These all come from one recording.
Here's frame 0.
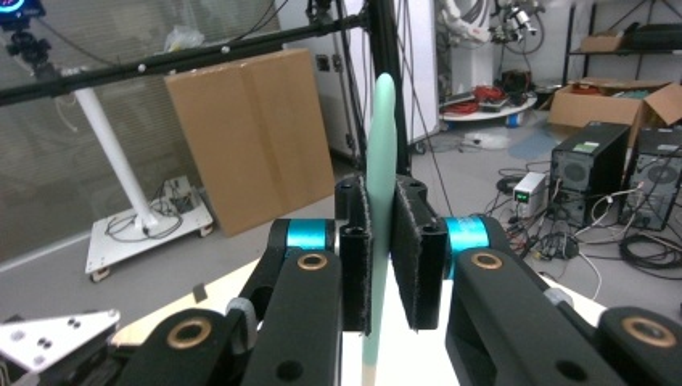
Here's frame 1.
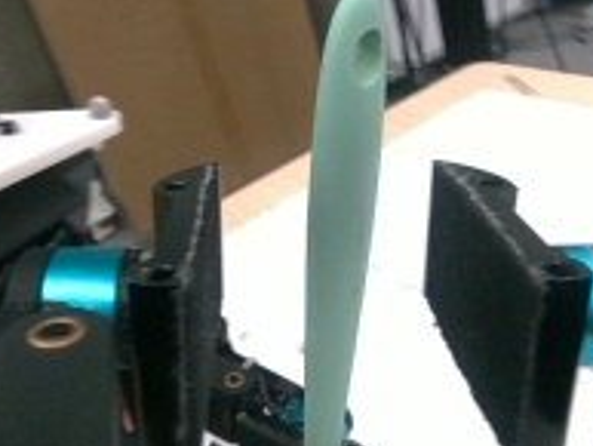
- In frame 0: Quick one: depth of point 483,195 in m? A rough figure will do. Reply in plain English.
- Maybe 2.0 m.
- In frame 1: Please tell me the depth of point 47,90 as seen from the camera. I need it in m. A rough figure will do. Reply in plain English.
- The depth is 2.3 m.
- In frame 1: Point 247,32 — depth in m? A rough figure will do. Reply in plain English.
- It's roughly 1.9 m from the lens.
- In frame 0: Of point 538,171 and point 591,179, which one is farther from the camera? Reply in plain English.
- I'd go with point 538,171.
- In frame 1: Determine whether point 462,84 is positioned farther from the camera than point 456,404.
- yes
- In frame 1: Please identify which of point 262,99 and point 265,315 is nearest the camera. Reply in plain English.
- Pretty sure it's point 265,315.
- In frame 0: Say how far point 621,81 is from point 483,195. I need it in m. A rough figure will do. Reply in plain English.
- Roughly 1.5 m.
